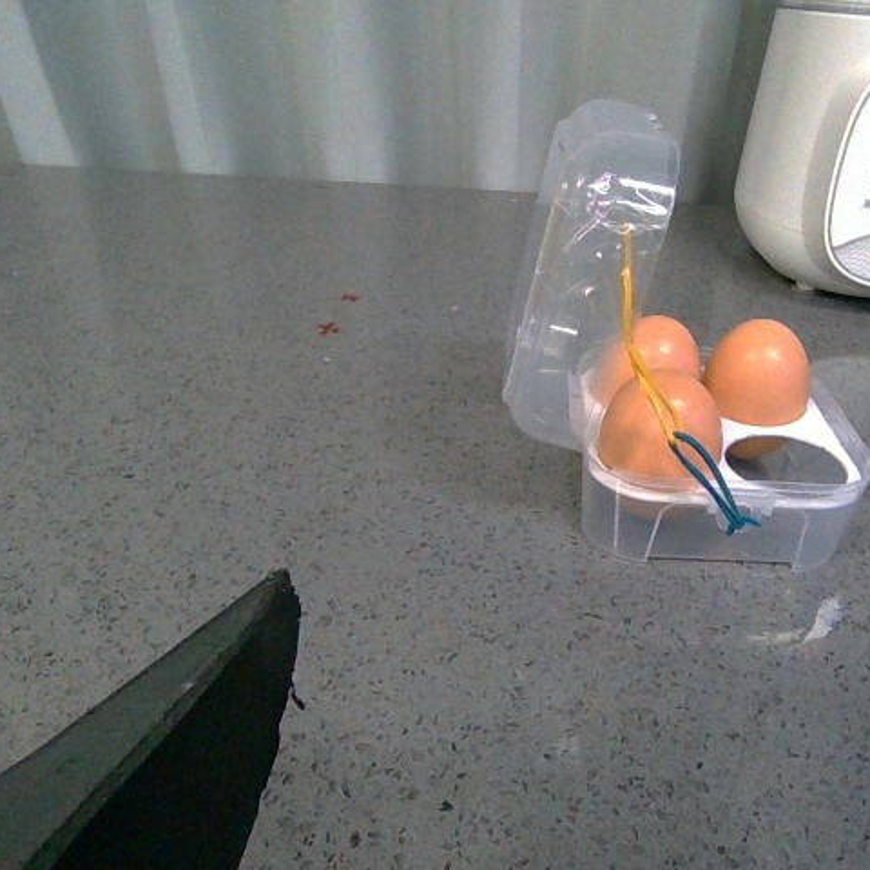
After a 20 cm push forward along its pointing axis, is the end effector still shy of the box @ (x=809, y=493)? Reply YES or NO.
NO.
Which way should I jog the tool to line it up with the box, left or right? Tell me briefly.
I'd say right.
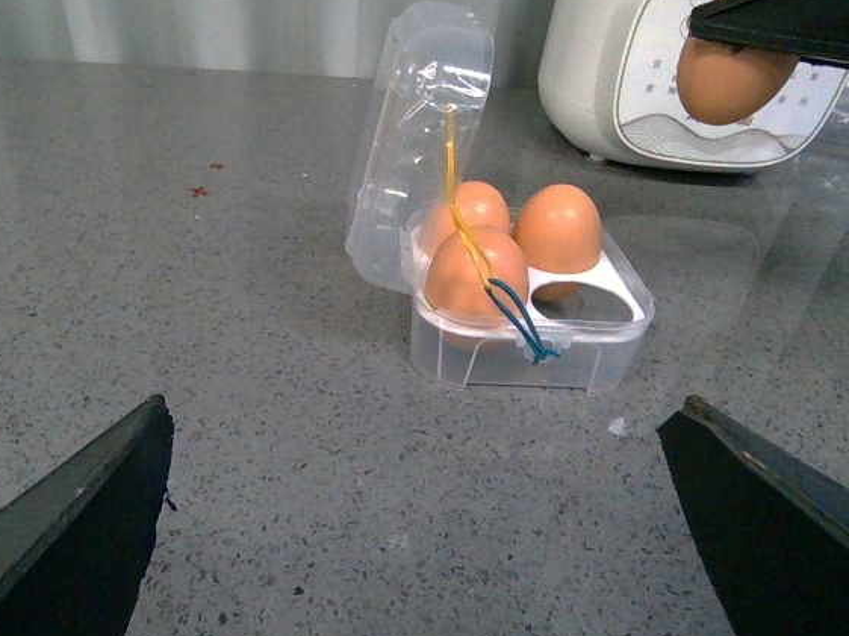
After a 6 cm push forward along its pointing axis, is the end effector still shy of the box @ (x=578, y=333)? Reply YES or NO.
YES.
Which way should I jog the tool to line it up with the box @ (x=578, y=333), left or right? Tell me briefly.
I'd say right.
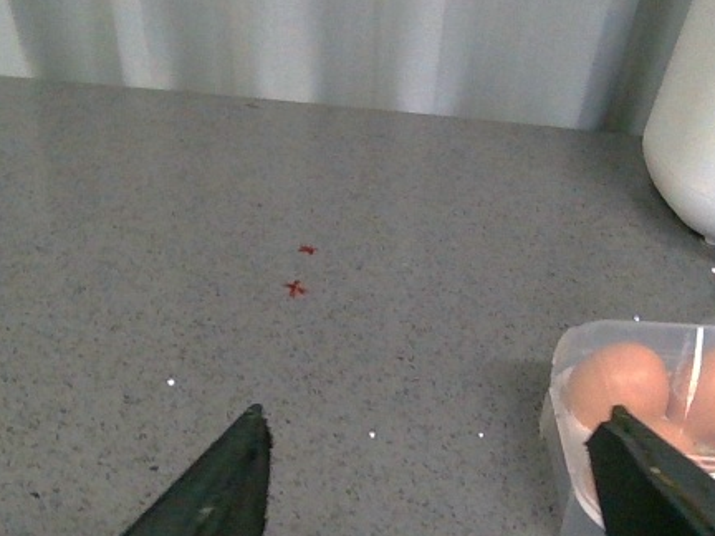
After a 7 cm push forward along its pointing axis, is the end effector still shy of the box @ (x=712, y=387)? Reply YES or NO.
YES.
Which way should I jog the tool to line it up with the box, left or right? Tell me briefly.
I'd say right.
